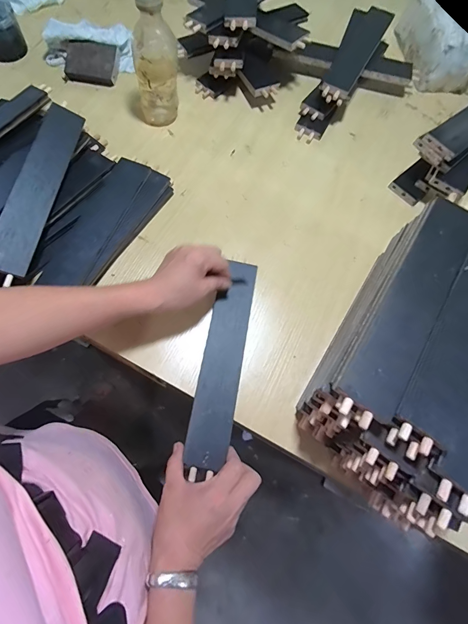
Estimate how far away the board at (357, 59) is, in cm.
67.0
